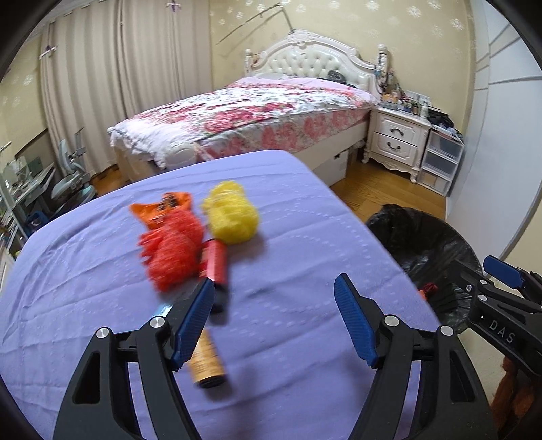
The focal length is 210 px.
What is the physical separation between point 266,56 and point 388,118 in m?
1.817

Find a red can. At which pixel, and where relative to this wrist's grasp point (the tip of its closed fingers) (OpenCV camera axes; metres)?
(214, 259), offset (-0.054, -0.006, 0.052)

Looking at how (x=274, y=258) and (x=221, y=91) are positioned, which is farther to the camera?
(x=221, y=91)

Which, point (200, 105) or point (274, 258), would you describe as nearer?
point (274, 258)

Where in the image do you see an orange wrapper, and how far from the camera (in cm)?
(163, 206), 21.7 cm

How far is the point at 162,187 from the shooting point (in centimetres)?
32.5

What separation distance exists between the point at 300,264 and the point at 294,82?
2065mm

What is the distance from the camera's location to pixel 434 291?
11.98 inches

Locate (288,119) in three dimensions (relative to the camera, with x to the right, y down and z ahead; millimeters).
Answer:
(62, -460, 805)

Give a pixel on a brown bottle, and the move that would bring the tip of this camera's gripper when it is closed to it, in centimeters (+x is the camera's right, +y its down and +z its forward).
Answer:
[207,360], offset (-4.5, 5.6, -1.5)

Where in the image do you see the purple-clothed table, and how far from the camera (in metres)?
(305, 237), 0.222 metres

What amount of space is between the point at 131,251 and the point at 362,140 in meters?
1.862

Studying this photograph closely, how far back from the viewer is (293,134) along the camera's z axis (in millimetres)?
870

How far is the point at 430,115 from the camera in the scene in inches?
46.98

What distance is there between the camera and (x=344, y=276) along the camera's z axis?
0.110m

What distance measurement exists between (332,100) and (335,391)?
4.415ft

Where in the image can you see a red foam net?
(173, 254)

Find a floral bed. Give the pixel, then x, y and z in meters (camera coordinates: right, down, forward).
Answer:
(251, 112), at (-0.090, -0.455, 0.728)

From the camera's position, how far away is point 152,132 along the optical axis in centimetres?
60.7

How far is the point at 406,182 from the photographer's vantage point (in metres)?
1.513

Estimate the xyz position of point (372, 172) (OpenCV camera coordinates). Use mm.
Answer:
(859, -483, 1626)

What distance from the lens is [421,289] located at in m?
0.328

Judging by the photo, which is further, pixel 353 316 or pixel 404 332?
pixel 353 316
